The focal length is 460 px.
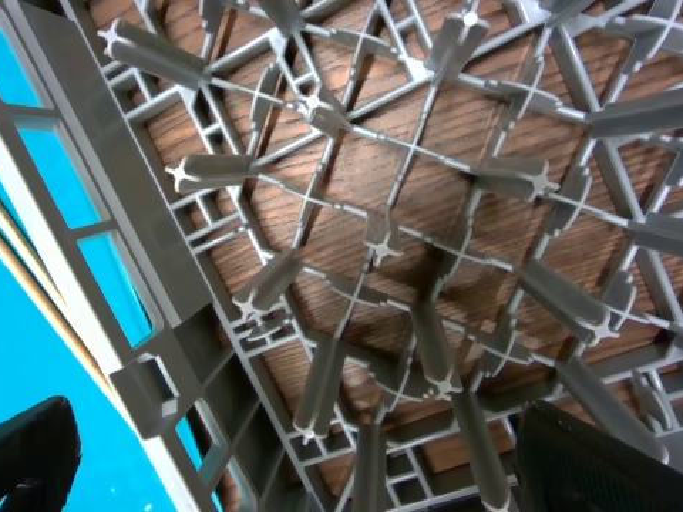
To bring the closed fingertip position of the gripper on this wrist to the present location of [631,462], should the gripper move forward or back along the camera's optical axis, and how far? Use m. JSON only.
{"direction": "back", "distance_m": 0.023}

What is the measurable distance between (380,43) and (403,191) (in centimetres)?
7.1

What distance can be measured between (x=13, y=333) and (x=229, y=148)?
0.622ft

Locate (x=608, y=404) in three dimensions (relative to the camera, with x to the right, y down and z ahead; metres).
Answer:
(0.111, 0.062, 0.203)

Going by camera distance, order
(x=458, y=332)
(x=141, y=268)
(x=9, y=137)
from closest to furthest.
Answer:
(x=9, y=137) < (x=141, y=268) < (x=458, y=332)

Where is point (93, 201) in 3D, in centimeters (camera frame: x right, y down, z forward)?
(-10.8, -2.4, 19.0)

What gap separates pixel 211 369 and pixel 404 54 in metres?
0.17

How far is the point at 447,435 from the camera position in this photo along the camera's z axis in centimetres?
25.5

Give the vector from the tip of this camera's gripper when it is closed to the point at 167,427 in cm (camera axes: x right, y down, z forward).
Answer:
(-5.8, 3.2, 7.9)

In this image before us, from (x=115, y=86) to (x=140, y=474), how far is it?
0.24 m

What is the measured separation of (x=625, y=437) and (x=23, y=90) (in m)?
0.34

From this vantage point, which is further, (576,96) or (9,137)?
(576,96)

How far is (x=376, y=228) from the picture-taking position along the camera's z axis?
18.3cm

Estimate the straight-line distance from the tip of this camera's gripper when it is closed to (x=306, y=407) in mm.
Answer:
87

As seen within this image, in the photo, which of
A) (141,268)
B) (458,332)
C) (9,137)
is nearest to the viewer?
(9,137)

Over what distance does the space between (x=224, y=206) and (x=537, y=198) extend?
0.519ft

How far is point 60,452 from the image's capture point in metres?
0.08

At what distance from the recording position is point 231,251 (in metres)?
0.25

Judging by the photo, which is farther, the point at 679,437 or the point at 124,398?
the point at 679,437

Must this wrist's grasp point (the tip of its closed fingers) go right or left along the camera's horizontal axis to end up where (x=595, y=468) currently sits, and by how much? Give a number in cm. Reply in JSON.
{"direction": "right", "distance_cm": 4.9}

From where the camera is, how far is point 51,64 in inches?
7.35

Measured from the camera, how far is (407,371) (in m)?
0.23

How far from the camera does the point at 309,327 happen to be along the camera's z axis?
25.5cm

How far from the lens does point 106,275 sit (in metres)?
0.26

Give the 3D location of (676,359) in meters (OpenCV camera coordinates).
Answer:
(0.155, 0.048, 0.230)

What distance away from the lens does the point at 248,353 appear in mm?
247
